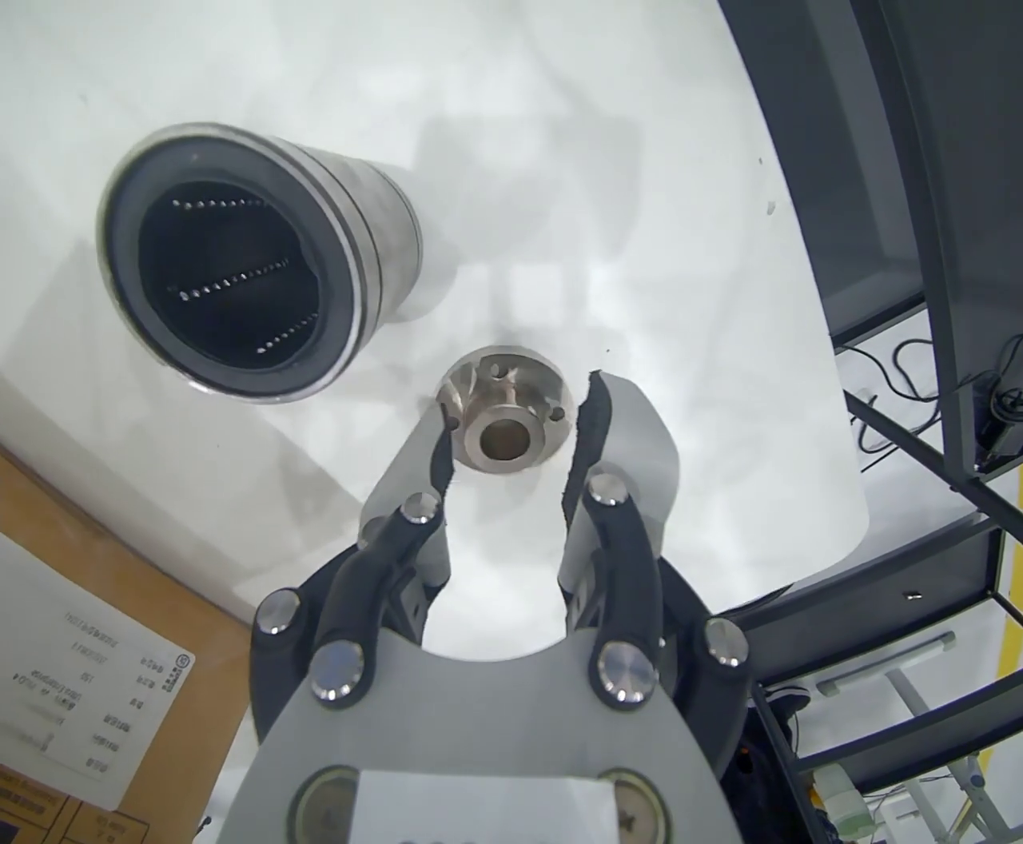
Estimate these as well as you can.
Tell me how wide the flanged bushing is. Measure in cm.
Best guess: 3.8 cm.
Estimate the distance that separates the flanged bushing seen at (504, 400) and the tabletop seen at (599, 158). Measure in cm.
approx 8.1 cm
